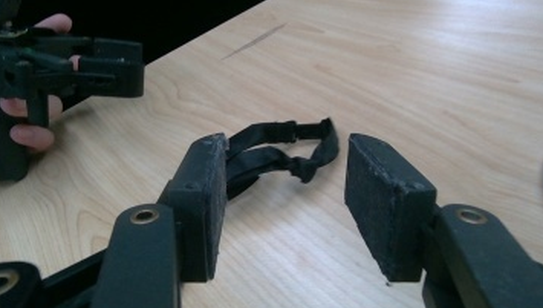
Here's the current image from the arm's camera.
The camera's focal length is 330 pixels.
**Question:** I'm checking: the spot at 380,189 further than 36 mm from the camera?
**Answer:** yes

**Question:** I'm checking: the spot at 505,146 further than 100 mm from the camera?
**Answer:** yes

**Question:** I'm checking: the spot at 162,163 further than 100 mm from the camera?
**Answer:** yes

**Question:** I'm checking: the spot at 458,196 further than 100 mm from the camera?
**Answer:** yes

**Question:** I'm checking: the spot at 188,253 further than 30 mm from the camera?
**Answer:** yes

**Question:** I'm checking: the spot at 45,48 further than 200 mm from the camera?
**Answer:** yes

